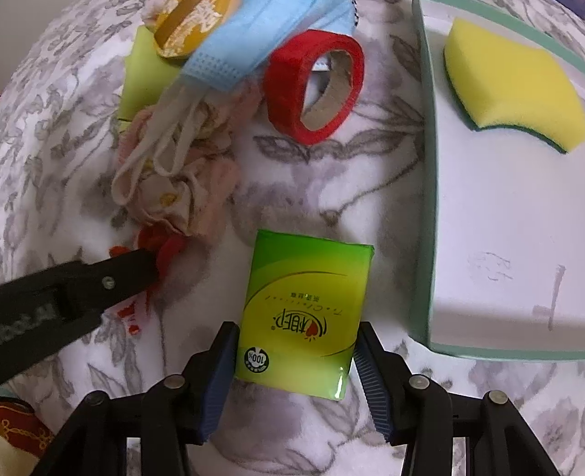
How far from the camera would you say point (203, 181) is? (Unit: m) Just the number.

0.127

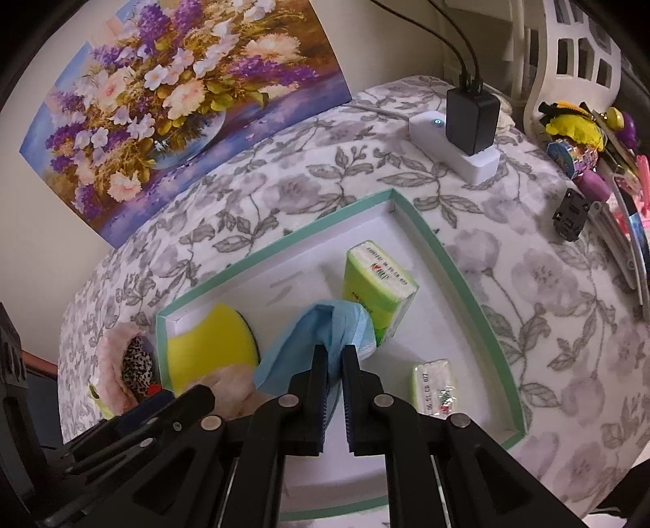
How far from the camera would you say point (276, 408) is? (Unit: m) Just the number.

0.072

